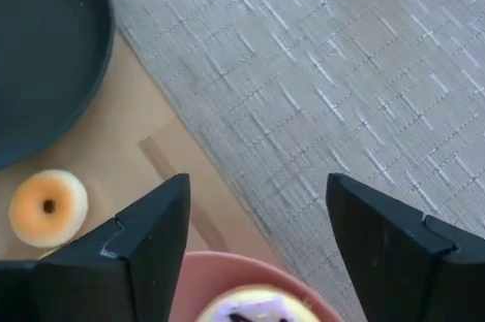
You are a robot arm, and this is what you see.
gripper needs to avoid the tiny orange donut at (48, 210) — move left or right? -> right
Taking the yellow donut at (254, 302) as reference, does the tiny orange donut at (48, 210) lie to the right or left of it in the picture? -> left
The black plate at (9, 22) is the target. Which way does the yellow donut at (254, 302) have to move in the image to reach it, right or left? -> left
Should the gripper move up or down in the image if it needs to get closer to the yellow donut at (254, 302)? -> down
